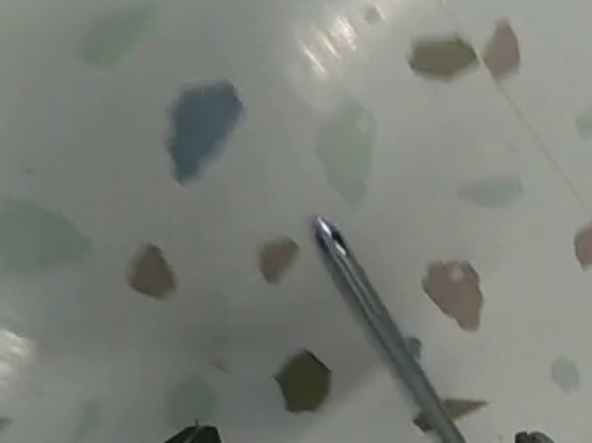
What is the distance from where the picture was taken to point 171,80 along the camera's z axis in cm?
14.7

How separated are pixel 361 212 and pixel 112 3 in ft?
0.195

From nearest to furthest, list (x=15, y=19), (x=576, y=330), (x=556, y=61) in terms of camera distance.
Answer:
1. (x=15, y=19)
2. (x=556, y=61)
3. (x=576, y=330)

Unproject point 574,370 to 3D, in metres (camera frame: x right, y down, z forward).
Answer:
(0.070, 0.038, 0.191)

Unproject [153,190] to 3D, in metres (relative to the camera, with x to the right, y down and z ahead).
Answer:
(-0.026, -0.005, 0.154)

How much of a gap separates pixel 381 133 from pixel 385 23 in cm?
2.1

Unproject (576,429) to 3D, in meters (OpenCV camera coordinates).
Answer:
(0.074, 0.055, 0.199)

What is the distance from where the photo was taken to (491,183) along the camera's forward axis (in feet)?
0.549

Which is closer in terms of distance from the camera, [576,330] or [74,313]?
[74,313]

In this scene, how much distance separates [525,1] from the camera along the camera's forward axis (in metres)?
0.155

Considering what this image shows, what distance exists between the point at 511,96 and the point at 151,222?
0.076m

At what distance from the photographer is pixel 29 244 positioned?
6.00 inches

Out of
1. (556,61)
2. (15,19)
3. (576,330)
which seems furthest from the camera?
(576,330)

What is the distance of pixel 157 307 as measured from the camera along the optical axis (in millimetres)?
162

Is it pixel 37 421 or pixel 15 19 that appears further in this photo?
pixel 37 421

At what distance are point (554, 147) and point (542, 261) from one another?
0.089 feet

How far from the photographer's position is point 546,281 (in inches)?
7.07

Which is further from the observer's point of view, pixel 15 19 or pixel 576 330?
pixel 576 330

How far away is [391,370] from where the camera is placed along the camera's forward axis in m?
0.180

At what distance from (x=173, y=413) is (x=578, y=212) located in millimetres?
100

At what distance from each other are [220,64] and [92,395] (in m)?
0.072

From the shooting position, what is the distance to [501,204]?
0.170 meters

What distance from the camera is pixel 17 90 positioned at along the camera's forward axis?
14.3 cm
